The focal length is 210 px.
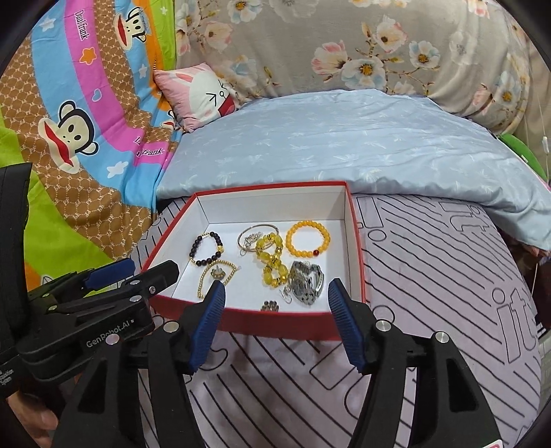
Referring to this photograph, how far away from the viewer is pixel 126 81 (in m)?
0.450

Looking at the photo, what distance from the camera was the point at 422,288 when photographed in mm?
197

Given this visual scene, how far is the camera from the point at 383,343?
0.065m

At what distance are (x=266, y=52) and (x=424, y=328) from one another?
1130 millimetres

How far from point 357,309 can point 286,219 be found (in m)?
0.240

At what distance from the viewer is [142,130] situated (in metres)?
0.523

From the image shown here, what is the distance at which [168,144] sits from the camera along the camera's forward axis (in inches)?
21.76

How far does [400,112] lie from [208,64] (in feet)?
3.122

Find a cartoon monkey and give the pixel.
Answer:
(75, 113)

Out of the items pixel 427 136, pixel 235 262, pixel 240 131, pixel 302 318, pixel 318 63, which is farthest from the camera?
pixel 318 63

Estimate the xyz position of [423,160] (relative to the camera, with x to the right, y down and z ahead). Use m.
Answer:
(0.297, -0.144, 0.341)

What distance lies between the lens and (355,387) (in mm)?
143

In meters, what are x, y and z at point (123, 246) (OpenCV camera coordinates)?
(-0.346, 0.032, 0.391)

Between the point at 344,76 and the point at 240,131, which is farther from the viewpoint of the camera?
the point at 344,76

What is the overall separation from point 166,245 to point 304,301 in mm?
184

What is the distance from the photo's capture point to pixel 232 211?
0.328 m

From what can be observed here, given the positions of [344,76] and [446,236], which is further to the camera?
[344,76]

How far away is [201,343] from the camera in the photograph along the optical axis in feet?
0.242
